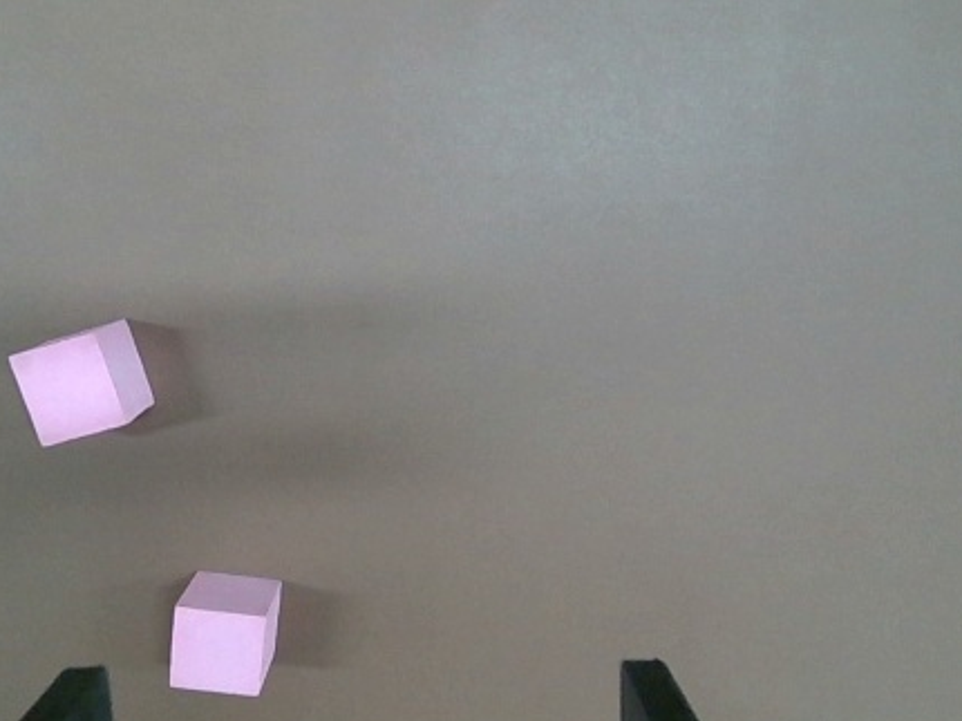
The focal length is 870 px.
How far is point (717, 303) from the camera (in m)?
0.59
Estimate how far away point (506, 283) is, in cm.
59.0
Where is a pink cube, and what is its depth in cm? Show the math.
Pixel: (224, 619)
Edges: (218, 690), (230, 577)
Size in pixels = √((230 - 218)² + (690 - 577)²) = 114 px
True size ≈ 7.7 cm
Distance from the camera = focal length · true size / size in pixels = 870 · 7.7 / 114 = 58.8 cm
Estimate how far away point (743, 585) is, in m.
0.63
